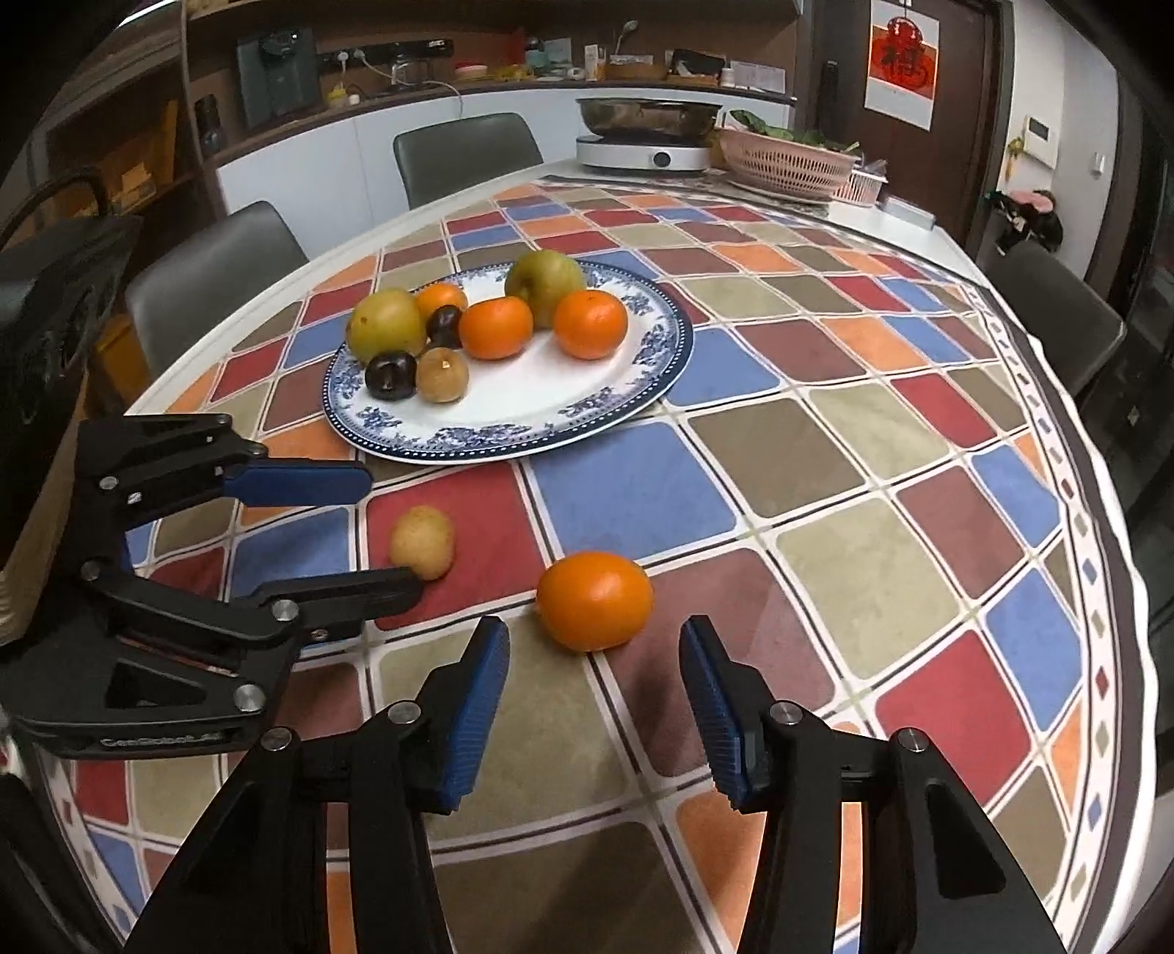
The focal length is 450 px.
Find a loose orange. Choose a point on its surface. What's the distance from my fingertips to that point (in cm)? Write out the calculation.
Where the fingertips would meet: at (597, 630), depth ~ 12.9 cm
Loose orange: at (594, 599), depth ~ 12.4 cm
Ahead = object depth - fingertip depth = 12.4 - 12.9 = -0.5 cm
Right of the fingertips ~ -0.1 cm
Down from the fingertips ~ -1.0 cm
Total distance = sqrt(ahead**2 + right**2 + down**2) = sqrt((-0.5)**2 + (-0.1)**2 + (-1.0)**2) = 1.1 cm
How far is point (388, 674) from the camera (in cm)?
13.3
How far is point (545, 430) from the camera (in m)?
0.185
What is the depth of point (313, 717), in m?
0.121
